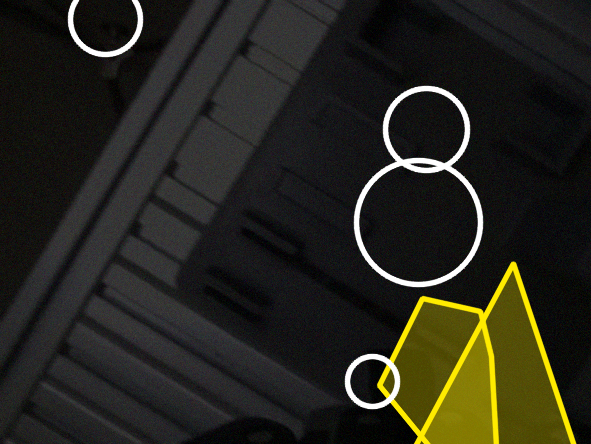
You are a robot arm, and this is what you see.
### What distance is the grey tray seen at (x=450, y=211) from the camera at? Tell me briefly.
Looks like 36.0 cm.

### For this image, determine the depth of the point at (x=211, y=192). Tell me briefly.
The depth is 38.0 cm.

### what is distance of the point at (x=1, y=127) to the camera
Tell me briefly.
Depth: 116.5 cm.

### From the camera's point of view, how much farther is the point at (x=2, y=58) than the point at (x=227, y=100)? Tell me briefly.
The point at (x=2, y=58) sits 78.2 cm further back.

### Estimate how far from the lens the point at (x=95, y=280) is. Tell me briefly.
Depth: 38.6 cm.

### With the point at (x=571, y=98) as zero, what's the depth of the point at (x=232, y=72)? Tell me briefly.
The point at (x=232, y=72) sits 5.6 cm further back.

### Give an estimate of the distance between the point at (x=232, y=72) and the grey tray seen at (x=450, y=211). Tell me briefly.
Best guess: 14.3 cm.

